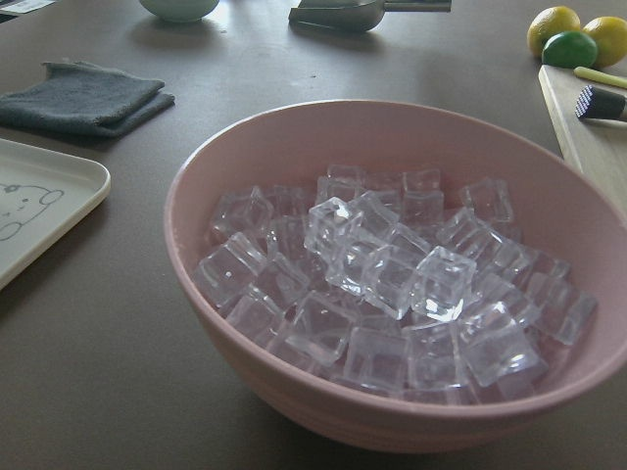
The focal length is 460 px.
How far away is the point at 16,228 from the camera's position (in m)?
0.306

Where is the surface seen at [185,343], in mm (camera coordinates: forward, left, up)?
(251, 70, -58)

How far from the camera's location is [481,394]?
0.176m

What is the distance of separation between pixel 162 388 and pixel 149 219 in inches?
5.44

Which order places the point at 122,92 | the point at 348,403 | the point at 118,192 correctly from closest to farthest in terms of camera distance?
the point at 348,403 → the point at 118,192 → the point at 122,92

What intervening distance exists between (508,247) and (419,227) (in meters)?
0.051

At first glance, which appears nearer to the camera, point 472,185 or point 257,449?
point 257,449

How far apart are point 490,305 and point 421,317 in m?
0.029

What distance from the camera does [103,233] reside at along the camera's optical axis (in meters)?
0.312

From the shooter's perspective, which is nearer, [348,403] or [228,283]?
[348,403]

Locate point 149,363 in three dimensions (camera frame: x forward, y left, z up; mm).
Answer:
(239, 86, -66)

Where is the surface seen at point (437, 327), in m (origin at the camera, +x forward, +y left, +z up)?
(0.188, -0.051, -0.037)

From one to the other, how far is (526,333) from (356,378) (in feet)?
0.269

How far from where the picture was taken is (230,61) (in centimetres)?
56.1

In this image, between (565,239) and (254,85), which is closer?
(565,239)

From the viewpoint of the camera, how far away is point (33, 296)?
0.876 feet

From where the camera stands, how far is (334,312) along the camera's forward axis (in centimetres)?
19.1

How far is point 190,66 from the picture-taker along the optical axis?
54.0cm

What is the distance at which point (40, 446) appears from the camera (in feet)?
0.665

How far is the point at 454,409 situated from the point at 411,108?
206 millimetres

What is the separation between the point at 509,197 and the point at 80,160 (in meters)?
0.310

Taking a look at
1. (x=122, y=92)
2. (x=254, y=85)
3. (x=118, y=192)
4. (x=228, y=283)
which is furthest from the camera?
(x=254, y=85)

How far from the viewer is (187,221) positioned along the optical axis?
20.7cm
